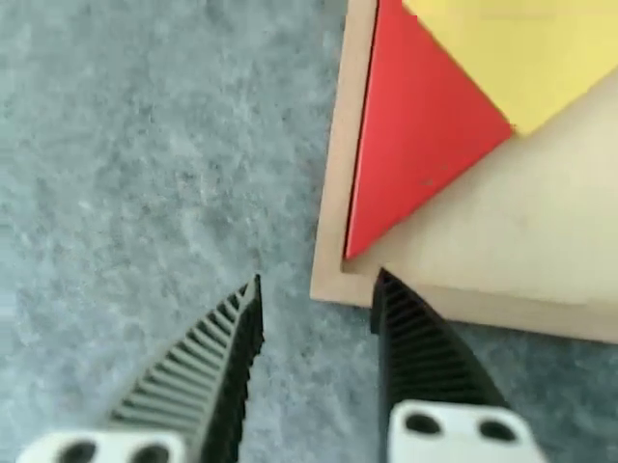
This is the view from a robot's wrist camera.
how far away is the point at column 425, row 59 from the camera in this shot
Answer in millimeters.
146 mm
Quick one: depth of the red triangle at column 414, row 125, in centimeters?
14.5 cm
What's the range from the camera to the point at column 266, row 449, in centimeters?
15.7 cm
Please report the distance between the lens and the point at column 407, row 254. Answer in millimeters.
151 mm
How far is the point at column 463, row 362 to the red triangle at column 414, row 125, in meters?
0.083 m
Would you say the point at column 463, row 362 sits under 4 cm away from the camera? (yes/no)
no
